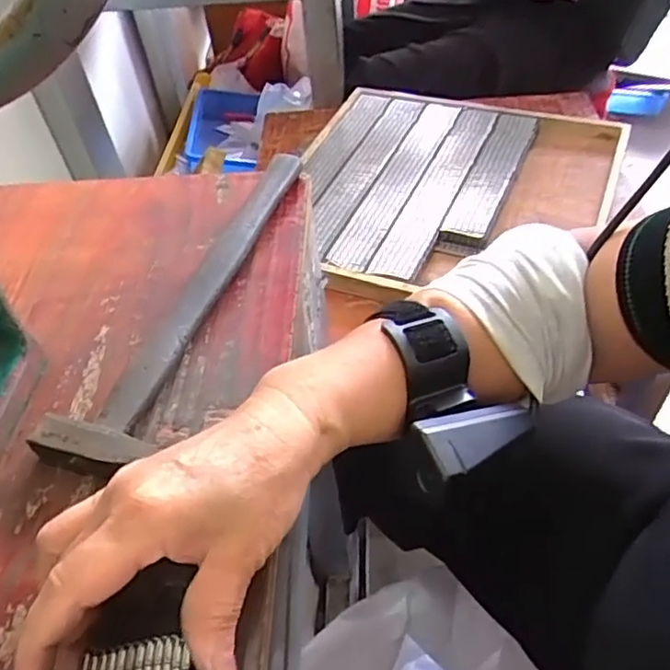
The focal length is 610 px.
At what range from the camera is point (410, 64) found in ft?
3.36

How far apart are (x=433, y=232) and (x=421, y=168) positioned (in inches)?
5.24

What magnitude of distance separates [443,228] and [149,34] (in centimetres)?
97.3

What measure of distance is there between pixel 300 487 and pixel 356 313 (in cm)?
44.9

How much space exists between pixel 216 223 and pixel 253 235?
0.05 meters

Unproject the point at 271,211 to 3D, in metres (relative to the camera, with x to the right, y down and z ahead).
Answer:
(-0.045, -0.088, 0.435)

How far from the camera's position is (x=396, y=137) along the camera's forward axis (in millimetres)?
869

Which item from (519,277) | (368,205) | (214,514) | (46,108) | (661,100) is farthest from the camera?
(661,100)

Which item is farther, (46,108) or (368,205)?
(46,108)

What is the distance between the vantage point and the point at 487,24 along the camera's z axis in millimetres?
1077

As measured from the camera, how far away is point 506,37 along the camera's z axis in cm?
104.8

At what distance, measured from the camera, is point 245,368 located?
1.155 feet

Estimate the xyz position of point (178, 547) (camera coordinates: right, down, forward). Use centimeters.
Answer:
(-5.8, 7.8, 22.7)

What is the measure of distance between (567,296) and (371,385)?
11.9cm

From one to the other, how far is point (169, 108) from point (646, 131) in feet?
4.45

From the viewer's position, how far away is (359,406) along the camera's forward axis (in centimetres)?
27.2

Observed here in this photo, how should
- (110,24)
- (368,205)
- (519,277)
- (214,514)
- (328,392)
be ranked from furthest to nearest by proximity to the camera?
1. (110,24)
2. (368,205)
3. (519,277)
4. (328,392)
5. (214,514)

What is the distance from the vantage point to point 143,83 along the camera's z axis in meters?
1.42

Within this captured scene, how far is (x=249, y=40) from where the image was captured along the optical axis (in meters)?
1.84

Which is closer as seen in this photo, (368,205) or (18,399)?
(18,399)

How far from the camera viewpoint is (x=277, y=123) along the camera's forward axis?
98.0 centimetres

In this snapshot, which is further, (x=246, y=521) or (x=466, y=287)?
(x=466, y=287)

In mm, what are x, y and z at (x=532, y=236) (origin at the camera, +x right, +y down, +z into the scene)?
(110, -55, 342)
